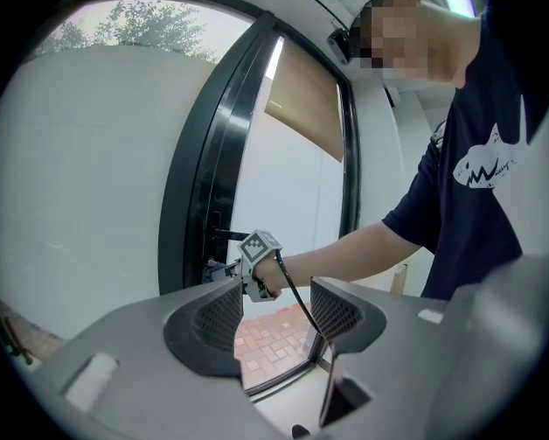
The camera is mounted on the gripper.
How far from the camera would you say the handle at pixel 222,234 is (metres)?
0.345 m.
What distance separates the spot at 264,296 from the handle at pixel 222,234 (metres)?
0.193 m.
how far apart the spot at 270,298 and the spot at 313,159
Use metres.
0.643 m.
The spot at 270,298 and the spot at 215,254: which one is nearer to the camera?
The spot at 270,298.
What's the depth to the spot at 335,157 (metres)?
0.735 m.
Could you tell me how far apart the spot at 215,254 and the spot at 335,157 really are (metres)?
0.830 m.
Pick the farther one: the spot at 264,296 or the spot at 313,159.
The spot at 313,159.
